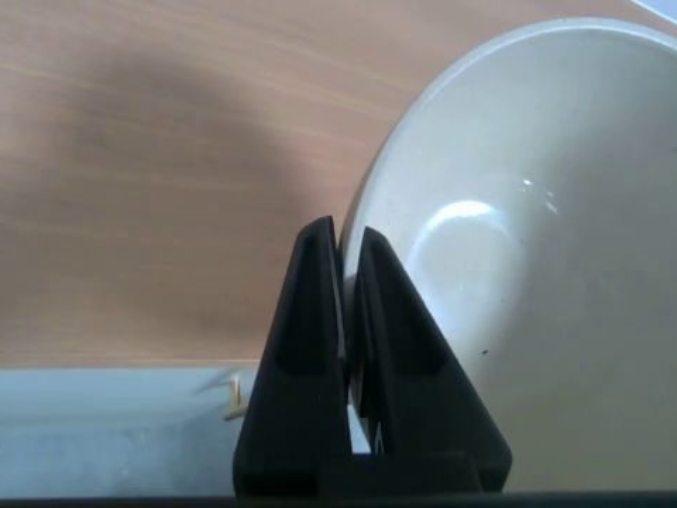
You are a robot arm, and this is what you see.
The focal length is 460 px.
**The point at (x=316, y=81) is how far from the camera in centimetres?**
30.4 centimeters

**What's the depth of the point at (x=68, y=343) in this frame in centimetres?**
16.1 centimeters

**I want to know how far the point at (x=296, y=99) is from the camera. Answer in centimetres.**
28.4 centimeters

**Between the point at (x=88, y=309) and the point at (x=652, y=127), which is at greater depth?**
the point at (x=88, y=309)

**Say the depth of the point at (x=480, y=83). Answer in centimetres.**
12.6 centimeters

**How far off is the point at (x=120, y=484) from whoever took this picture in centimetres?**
79.0 centimeters

